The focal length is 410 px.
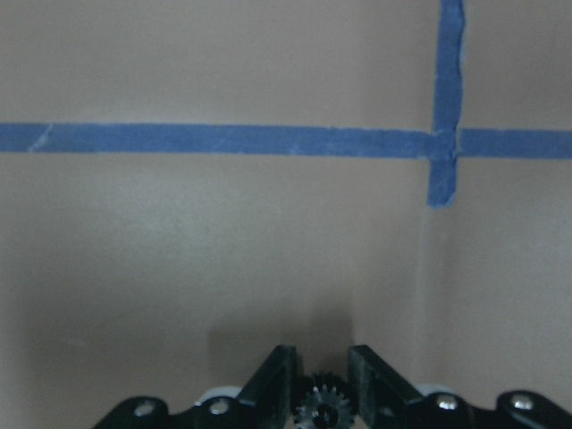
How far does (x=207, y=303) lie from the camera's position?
0.543ft

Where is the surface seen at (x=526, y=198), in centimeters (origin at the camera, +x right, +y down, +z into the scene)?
(9.4, -0.6, 16.3)

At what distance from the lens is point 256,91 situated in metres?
0.158

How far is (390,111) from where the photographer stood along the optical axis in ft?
0.523

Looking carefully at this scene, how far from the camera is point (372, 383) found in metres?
0.133

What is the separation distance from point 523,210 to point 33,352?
8.04 inches

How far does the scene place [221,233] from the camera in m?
0.163

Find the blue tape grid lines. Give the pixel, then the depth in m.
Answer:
[224,138], 0.159 m

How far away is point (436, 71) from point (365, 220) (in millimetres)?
63

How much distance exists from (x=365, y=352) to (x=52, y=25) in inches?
6.61

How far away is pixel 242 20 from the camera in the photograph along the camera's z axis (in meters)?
0.156

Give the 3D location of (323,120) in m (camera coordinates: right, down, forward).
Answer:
(0.013, -0.036, 0.160)

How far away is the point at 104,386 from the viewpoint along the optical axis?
168 mm

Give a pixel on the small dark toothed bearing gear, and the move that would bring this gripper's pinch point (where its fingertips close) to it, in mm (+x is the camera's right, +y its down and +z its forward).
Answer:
[322,414], offset (0, 12, -15)

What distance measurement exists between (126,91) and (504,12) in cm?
14.7

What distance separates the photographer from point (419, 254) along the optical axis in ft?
0.540
